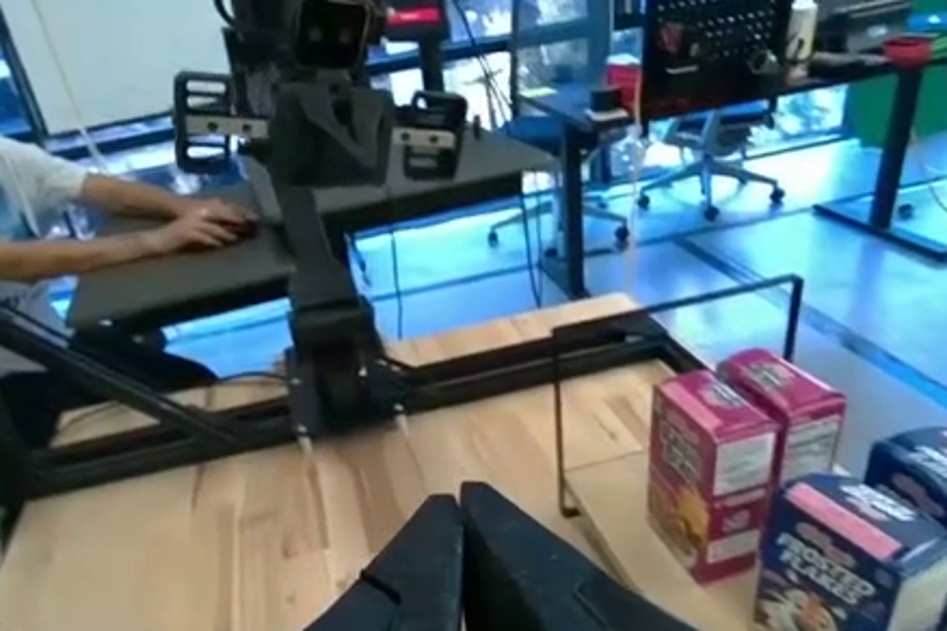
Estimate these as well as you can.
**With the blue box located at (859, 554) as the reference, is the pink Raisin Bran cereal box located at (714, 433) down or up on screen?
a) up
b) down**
a

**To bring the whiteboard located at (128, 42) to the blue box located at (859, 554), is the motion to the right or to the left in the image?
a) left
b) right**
b

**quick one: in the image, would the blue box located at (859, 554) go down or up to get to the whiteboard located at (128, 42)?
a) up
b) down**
a

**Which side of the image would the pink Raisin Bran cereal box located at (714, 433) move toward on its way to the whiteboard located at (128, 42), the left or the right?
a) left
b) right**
a

